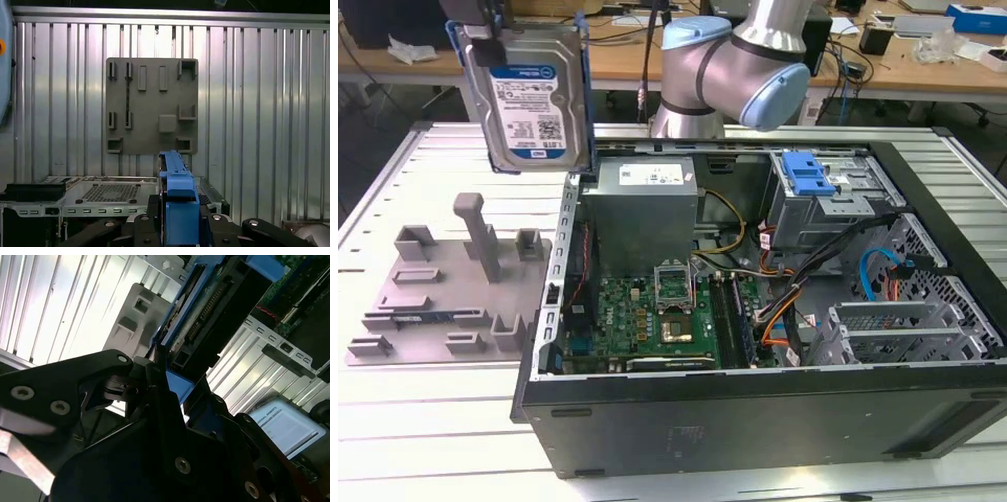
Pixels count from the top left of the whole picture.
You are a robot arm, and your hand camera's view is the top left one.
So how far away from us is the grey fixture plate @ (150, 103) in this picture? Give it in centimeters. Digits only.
52
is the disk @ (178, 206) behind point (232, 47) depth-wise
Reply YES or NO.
NO
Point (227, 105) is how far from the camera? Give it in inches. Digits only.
21
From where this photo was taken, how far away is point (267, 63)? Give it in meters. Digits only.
0.54
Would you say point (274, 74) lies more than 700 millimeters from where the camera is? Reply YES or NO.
NO
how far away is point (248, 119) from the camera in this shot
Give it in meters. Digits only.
0.54
